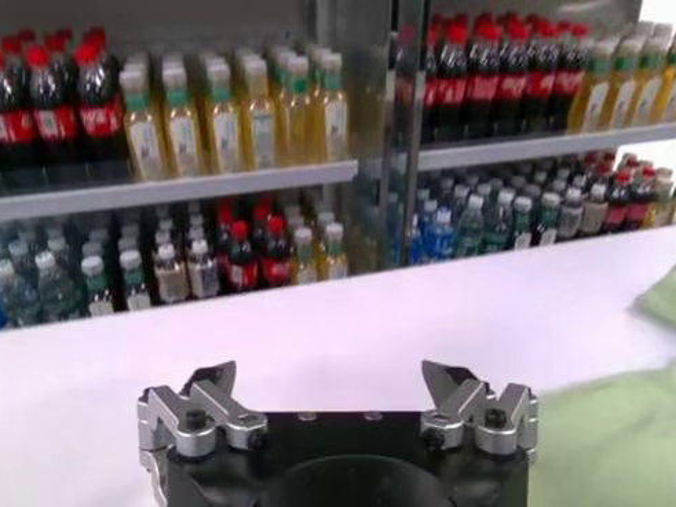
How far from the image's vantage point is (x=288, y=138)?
88.3 centimetres

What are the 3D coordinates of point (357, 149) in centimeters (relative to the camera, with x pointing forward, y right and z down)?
(91.9, 3.7, -20.7)

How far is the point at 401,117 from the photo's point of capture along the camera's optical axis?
811 mm

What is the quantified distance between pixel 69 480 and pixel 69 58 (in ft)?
2.46

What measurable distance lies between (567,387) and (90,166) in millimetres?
804

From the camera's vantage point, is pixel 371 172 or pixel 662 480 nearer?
pixel 662 480

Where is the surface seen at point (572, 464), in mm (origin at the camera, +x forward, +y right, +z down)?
(261, 130, 118)

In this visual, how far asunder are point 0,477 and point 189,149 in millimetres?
676

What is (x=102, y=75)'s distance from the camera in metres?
0.74

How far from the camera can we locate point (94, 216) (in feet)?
3.30

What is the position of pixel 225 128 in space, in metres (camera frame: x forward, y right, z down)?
(0.831, -0.210, -0.230)

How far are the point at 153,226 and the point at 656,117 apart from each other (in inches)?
48.21

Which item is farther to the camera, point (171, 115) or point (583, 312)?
point (171, 115)

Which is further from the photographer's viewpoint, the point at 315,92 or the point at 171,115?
the point at 315,92

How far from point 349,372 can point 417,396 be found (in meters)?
0.05

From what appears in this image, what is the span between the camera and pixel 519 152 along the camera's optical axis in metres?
1.04

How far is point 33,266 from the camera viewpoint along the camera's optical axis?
33.06 inches

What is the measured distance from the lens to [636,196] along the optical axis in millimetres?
1213

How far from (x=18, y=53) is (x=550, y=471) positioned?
95.5 centimetres

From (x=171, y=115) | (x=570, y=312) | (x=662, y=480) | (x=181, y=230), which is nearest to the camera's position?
(x=662, y=480)

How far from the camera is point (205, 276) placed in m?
0.93

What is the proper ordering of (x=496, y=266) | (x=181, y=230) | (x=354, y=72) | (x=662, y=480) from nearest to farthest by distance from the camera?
(x=662, y=480)
(x=496, y=266)
(x=354, y=72)
(x=181, y=230)

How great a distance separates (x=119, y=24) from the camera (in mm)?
974
